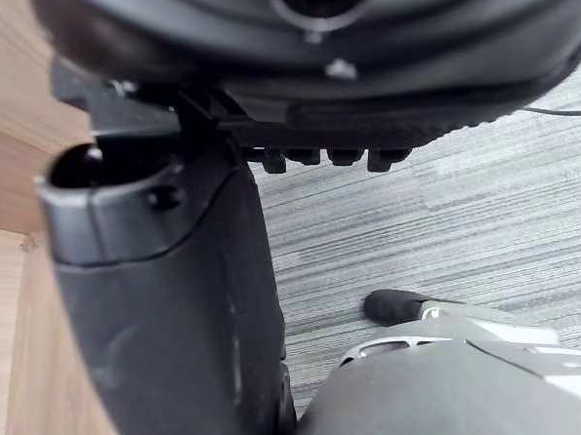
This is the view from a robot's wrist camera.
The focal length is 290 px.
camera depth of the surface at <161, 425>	0.061 m
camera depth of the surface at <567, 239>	0.481 m
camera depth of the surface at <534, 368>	0.078 m
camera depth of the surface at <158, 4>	0.040 m
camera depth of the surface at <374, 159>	0.090 m
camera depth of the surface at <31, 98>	0.399 m
